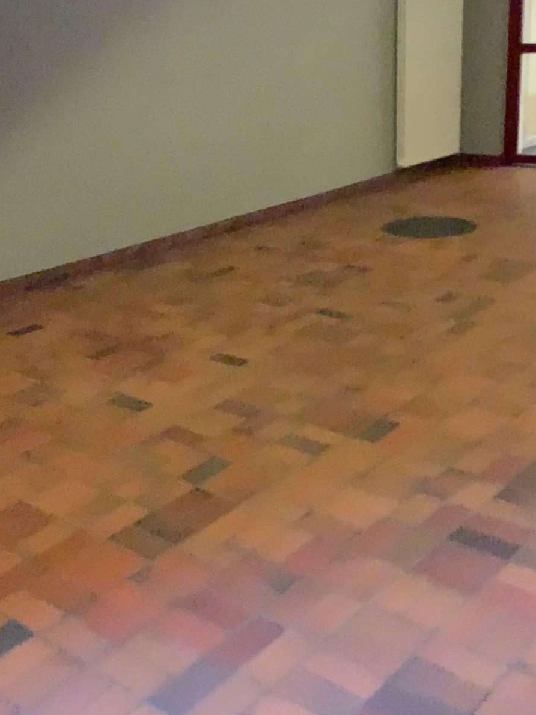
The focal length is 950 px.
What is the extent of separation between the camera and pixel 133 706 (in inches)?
87.6

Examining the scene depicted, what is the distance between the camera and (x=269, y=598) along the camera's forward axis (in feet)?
8.55

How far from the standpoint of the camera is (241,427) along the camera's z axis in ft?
11.9

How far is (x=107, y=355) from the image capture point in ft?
14.5

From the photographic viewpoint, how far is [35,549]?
286 centimetres

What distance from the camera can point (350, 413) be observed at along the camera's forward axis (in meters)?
3.71

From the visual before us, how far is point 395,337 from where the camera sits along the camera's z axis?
4523mm

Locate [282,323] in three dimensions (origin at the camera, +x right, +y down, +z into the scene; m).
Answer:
(0.07, -0.17, 4.76)

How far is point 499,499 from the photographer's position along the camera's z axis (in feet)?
10.0

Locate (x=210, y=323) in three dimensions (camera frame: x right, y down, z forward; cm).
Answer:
(-29, -17, 481)

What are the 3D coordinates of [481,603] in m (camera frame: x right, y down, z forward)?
(0.56, 0.64, 2.56)

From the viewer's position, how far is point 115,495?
10.3ft

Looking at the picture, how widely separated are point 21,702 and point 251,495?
3.57 ft
